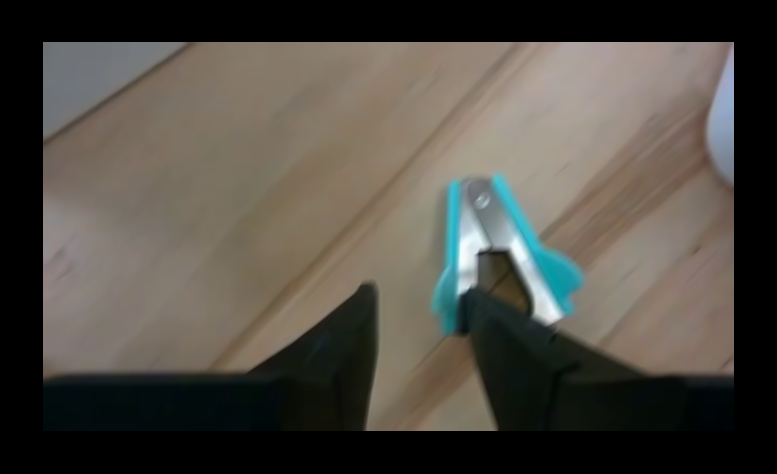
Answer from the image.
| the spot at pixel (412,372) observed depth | 14.3 cm |
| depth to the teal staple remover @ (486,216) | 12.6 cm |
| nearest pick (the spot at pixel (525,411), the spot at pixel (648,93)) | The spot at pixel (525,411) |
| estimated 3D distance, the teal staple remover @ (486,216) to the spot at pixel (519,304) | 3.7 cm |
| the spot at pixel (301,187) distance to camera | 14.2 cm |
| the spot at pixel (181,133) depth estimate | 14.1 cm |
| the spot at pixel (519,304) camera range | 13.4 cm |
